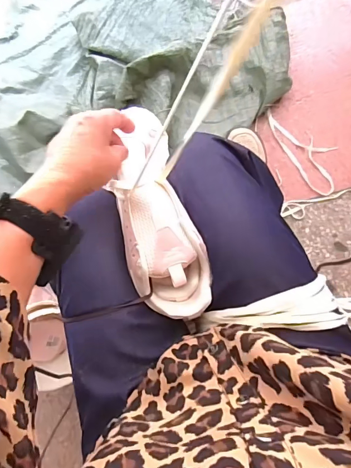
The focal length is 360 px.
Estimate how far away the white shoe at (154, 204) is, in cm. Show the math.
Edges: (122, 111), (191, 319)
Actual size across the line of sight ≈ 27.4 cm
Size in pixels = √((191 − 122)² + (319 − 111)²) = 219 px
Distance = focal length × actual size / size in pixels = 360 × 27.4 / 219 = 45.0 cm
